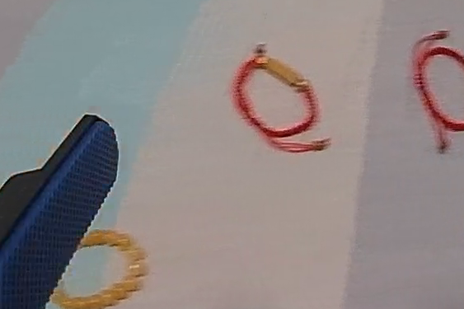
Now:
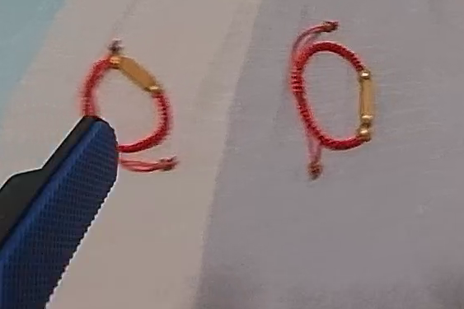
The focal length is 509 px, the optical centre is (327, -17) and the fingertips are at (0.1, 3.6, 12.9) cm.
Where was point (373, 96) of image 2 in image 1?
out of view
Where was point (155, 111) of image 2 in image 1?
[302, 103]
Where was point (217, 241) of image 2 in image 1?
[365, 205]
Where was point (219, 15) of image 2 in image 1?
[348, 24]
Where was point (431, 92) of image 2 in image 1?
out of view
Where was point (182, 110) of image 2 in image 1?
[327, 102]
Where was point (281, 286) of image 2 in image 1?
[419, 243]
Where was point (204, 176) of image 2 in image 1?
[352, 154]
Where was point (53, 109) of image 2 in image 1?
[205, 103]
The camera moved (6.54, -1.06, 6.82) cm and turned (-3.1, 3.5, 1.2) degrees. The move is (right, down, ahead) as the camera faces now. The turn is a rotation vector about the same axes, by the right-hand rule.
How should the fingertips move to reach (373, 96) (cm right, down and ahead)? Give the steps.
Match in image 1: out of view, so can't triangulate
Depth by eye ~ 29.6 cm
Right of the camera ~ 2.8 cm
Down from the camera ~ 6.7 cm
Offset = (right, down, depth) - fingertips = (2.8, 6.7, 29.6) - (0.1, 3.6, 12.9) = (2.7, 3.1, 16.7) cm
Between the fingers? no
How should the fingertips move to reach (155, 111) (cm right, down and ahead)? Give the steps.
Match in image 1: (302, 103)
Lens distortion: too large to triangulate
Depth by eye ~ 28.3 cm
Right of the camera ~ -10.2 cm
Down from the camera ~ 7.6 cm
Offset = (right, down, depth) - fingertips = (-10.2, 7.6, 28.3) - (0.1, 3.6, 12.9) = (-10.3, 4.0, 15.4) cm
Between the fingers? no
